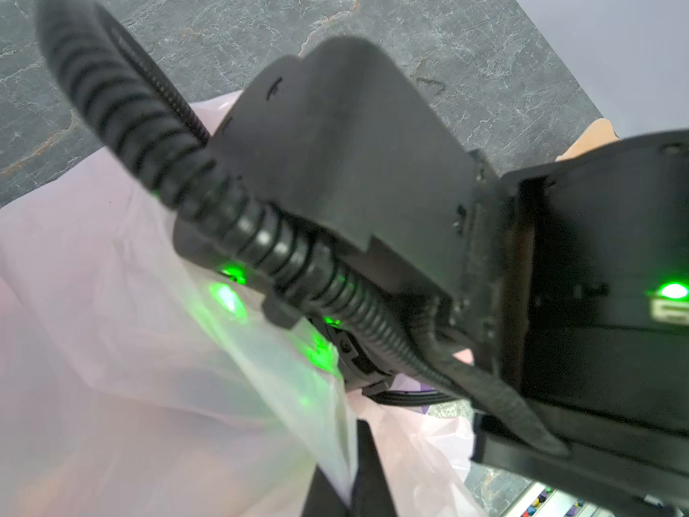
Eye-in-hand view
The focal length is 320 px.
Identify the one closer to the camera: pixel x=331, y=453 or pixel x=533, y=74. pixel x=331, y=453
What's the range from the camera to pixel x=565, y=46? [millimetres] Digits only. 505
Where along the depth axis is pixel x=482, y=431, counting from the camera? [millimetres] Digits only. 82
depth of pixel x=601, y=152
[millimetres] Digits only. 79
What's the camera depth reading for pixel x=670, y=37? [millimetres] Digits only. 428
